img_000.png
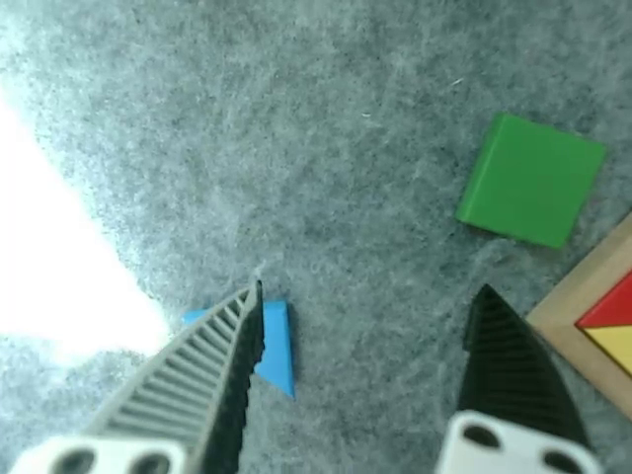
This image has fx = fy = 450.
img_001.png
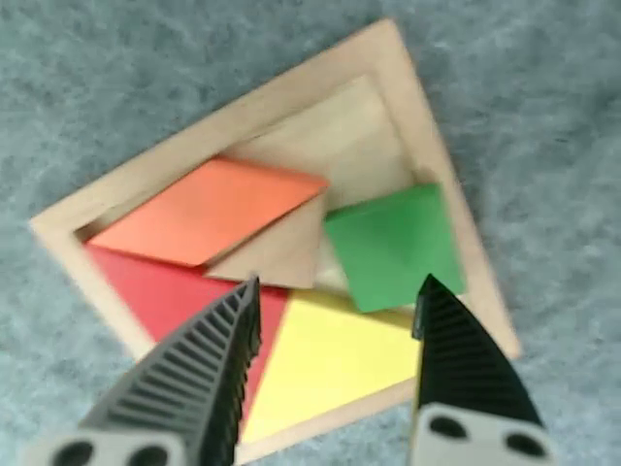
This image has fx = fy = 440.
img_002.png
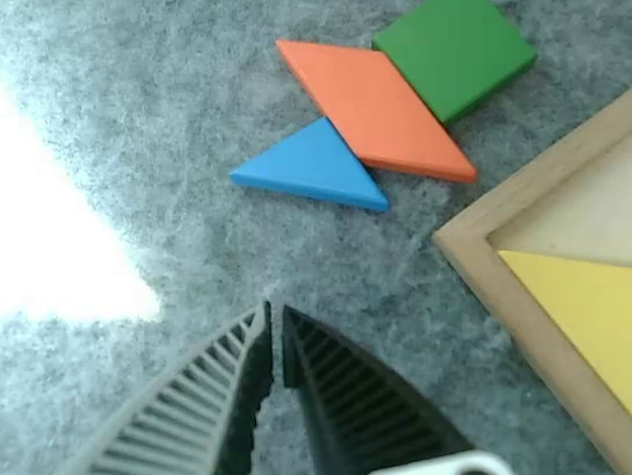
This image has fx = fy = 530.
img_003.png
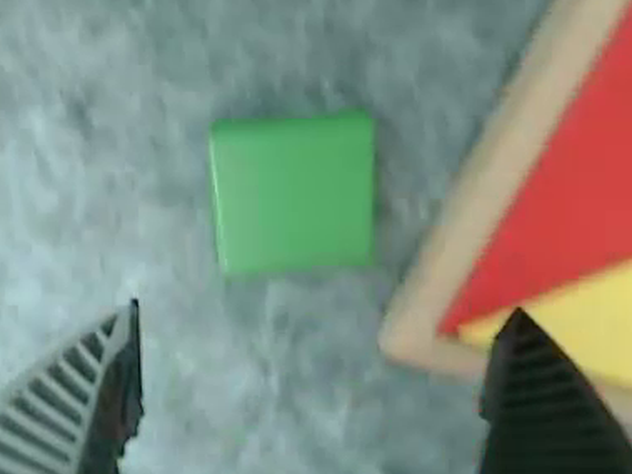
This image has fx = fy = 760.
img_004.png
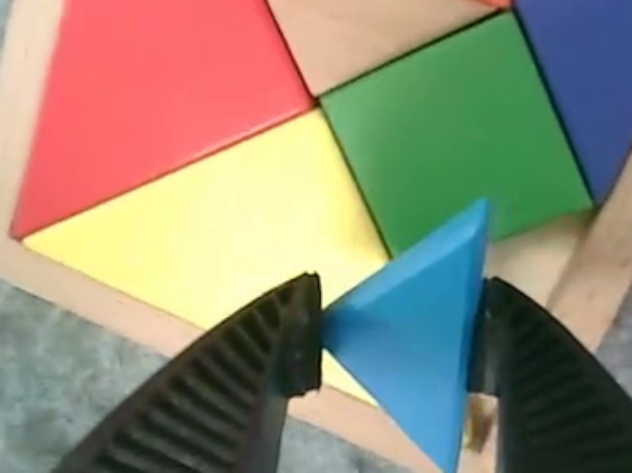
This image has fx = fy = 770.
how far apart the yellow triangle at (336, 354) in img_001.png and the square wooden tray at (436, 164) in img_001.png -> Roughly 7 cm
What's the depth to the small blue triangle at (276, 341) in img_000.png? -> Roughly 15 cm
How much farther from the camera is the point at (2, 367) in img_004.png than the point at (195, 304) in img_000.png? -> 4 cm
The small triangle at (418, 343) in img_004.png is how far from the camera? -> Roughly 12 cm
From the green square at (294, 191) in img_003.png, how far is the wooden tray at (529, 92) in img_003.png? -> Roughly 5 cm
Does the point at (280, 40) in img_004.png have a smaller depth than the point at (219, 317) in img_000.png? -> No
